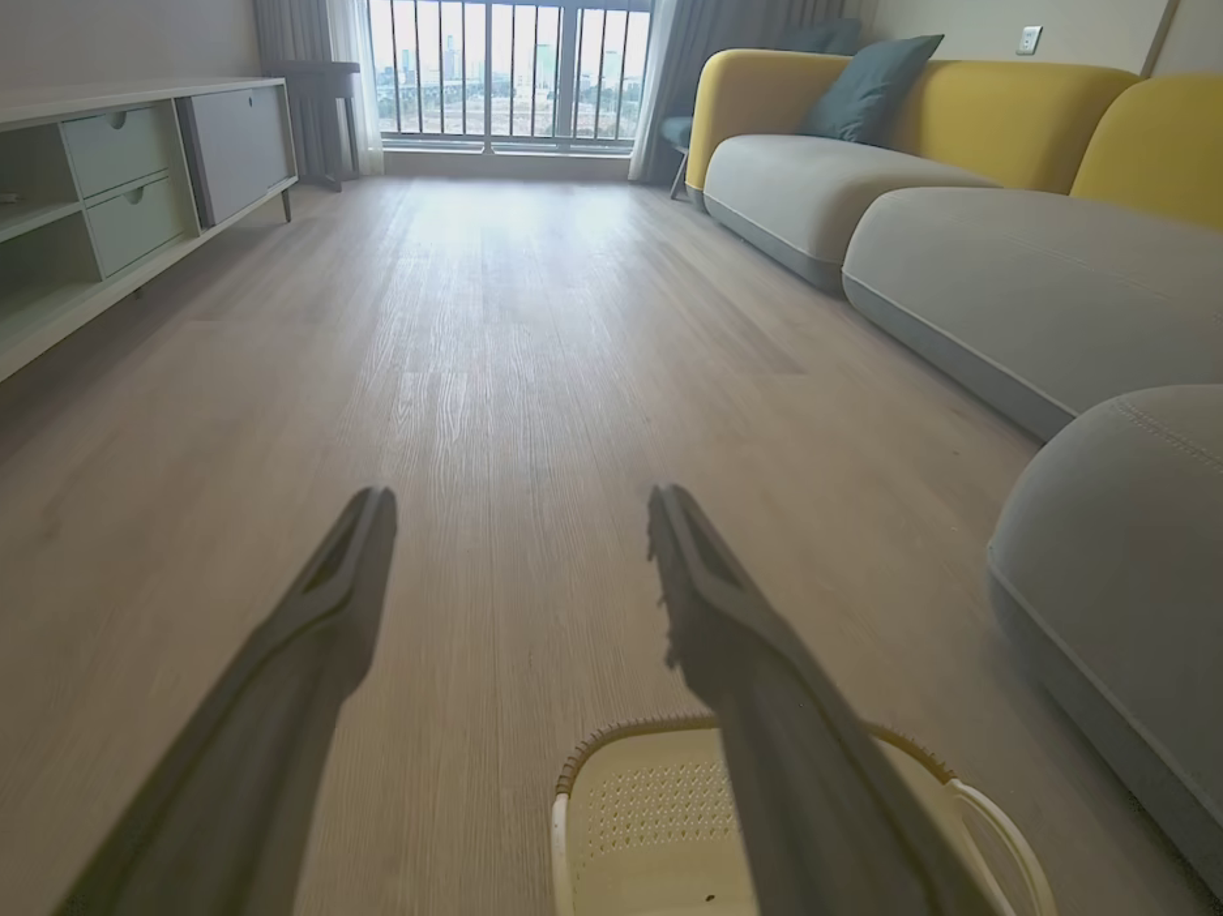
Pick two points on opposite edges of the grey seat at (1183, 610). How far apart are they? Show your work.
Real size ~ 40.4 cm
Edge pixels: (1183, 386), (1183, 854)
Size in the image = 854 - 386 = 468 px
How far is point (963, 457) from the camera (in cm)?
113.1
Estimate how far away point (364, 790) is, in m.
0.60
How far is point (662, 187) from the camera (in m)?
3.53
